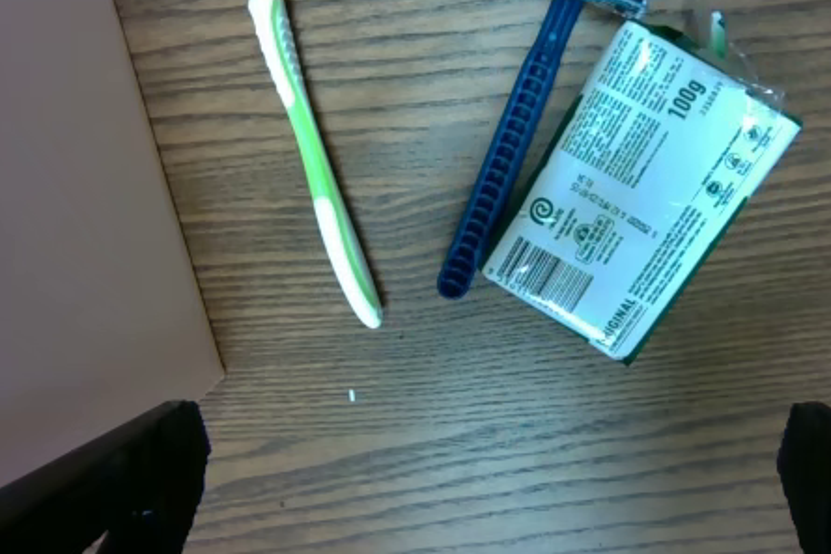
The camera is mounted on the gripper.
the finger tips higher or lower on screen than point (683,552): higher
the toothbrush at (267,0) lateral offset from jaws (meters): 0.068 left
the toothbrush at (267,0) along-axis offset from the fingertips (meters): 0.127
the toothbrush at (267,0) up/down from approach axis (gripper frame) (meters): 0.054 up
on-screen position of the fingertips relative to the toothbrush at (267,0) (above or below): below
